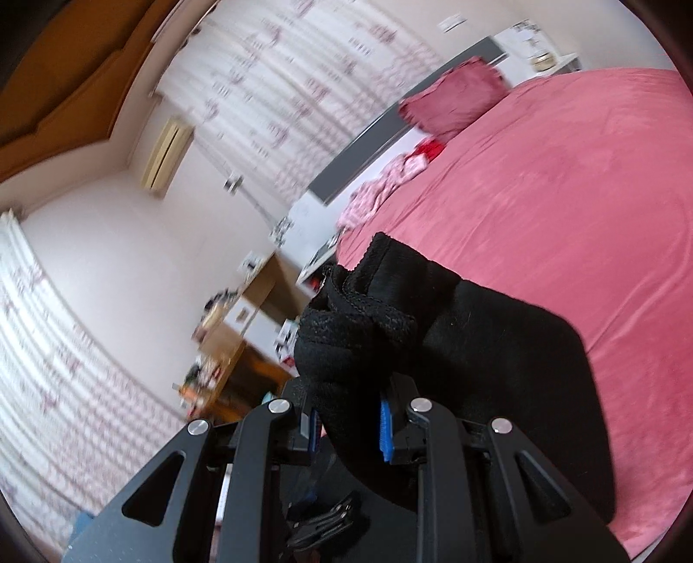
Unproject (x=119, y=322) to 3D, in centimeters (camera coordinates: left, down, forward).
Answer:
(160.6, 23.8, 135.8)

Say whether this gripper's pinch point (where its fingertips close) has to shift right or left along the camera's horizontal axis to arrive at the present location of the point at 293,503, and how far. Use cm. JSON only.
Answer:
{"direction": "left", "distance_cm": 9.9}

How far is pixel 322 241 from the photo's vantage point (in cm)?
204.6

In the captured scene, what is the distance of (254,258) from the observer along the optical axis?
2.326m

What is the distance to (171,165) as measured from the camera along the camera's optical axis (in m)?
1.893

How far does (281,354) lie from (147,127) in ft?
8.408

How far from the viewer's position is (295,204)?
6.330ft

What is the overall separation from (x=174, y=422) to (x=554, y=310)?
1.802 m

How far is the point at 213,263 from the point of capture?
2340 millimetres

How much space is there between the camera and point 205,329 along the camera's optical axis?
164.6 centimetres

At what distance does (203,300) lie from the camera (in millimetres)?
2037

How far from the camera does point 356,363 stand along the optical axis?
86 mm

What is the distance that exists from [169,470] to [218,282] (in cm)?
248.9

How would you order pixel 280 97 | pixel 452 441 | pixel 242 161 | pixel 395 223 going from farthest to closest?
pixel 242 161 → pixel 280 97 → pixel 395 223 → pixel 452 441

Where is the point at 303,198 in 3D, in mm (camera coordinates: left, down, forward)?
(322, -687, 1901)

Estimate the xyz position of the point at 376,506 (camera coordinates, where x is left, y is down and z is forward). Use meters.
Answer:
(-0.040, 0.286, 0.260)

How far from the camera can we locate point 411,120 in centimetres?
144.1

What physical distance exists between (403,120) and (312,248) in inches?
47.32

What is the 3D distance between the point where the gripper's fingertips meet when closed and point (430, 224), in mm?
734

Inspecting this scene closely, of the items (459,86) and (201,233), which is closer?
(459,86)

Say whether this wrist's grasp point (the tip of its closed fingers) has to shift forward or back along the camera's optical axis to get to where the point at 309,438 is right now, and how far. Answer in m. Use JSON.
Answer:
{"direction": "back", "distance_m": 0.057}

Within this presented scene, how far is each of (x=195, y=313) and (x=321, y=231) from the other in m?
1.223

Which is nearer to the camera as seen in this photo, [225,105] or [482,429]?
[482,429]

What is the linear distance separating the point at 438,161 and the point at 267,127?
1274 millimetres

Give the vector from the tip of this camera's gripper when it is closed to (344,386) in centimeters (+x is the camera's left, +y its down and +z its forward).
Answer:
(0.2, -0.3, -4.2)

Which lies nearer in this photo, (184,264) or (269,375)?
(269,375)

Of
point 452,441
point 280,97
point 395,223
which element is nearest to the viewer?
point 452,441
